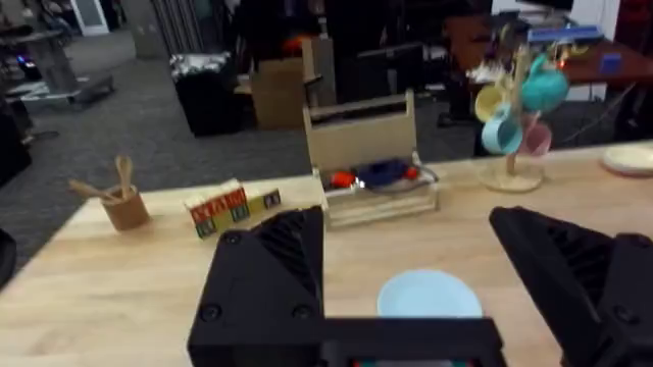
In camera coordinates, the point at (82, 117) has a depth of 4.16 m.
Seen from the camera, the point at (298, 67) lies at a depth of 3.14 m.
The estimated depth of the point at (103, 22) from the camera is 6.08 m.
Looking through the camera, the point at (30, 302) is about 0.52 m away.
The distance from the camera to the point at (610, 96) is 2.99 m.
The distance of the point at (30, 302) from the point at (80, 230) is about 0.16 m.
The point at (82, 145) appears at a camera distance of 3.42 m.
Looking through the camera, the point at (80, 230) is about 0.65 m away.
